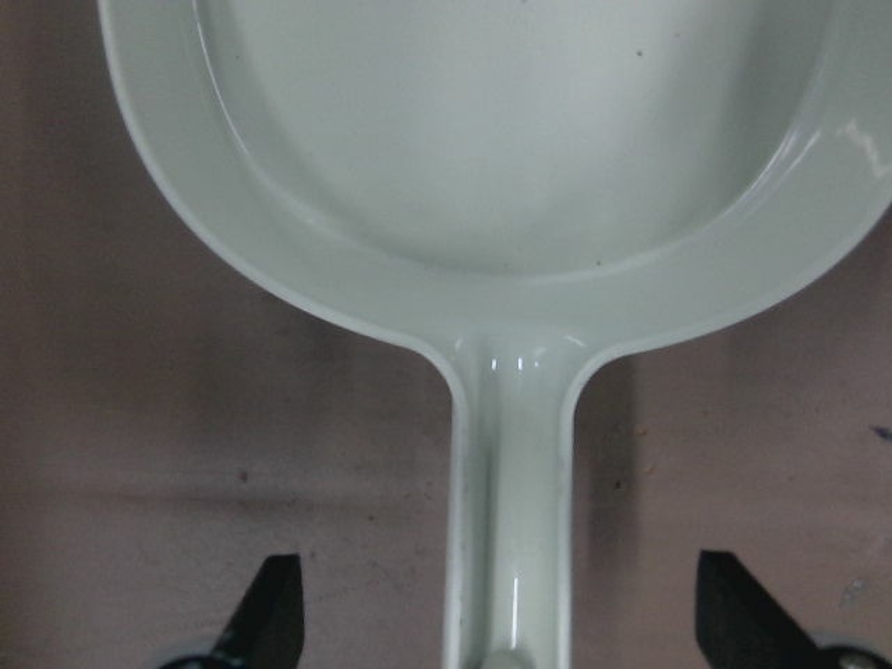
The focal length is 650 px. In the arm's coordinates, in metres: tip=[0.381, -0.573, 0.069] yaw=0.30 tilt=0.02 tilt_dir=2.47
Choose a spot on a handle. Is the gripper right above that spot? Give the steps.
Handle: at (508, 516)
Going straight down, the gripper lands at: (496, 566)
Gap right in the image ~ 0.004 m
Gap up in the image ~ 0.011 m
Image right, in the arm's axes = (cos(yaw), sin(yaw)) = (cos(0.30), sin(0.30)) = (0.955, 0.296)
Image up, in the arm's axes = (-sin(yaw), cos(yaw)) = (-0.296, 0.955)
Move = gap right * image right + gap up * image up = 0.004 * (0.955, 0.296) + 0.011 * (-0.296, 0.955) = (0.001, 0.012) m
Goal = tip + move = (0.381, -0.573) + (0.001, 0.012) = (0.382, -0.561) m
Distance to move = sqrt(0.001**2 + 0.012**2) = 0.012 m
Lined up (within 0.02 m)? 0.012 < 0.02, so yes
